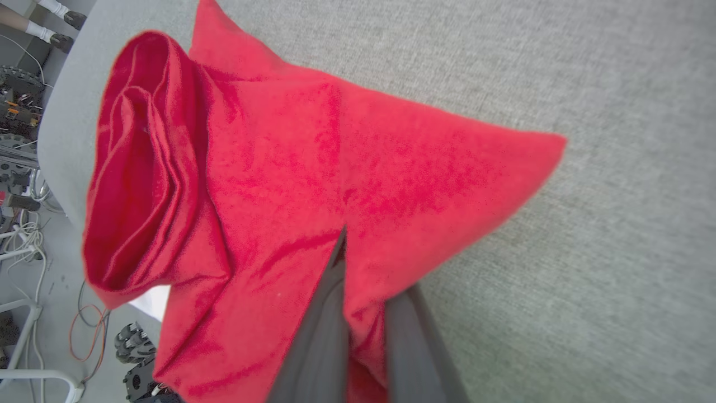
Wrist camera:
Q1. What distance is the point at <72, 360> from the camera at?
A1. 96.7cm

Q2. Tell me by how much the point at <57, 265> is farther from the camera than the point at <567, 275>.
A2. 102.0cm

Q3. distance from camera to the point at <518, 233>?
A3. 10.0cm

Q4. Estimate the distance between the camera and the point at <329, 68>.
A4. 14.7cm

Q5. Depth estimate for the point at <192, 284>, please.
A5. 14.3cm

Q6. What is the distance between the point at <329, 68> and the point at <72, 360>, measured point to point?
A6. 148.9cm

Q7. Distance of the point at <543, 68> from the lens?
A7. 10.5cm

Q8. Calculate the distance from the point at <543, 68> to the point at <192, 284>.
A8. 19.0cm

